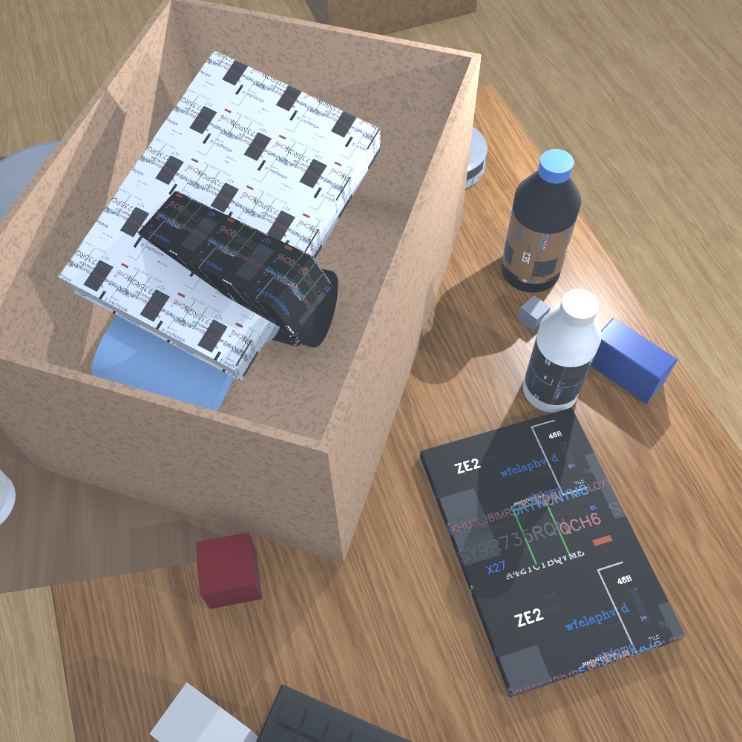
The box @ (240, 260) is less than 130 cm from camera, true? yes
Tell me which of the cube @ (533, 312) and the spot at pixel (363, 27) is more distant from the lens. That would be the spot at pixel (363, 27).
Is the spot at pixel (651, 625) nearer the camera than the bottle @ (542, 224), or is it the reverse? It's the spot at pixel (651, 625).
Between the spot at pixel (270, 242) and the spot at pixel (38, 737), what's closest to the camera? The spot at pixel (270, 242) is nearer the lens.
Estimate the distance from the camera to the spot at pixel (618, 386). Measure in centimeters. The spot at pixel (618, 386) sits about 77.6 cm away.
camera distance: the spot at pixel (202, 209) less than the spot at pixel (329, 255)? yes
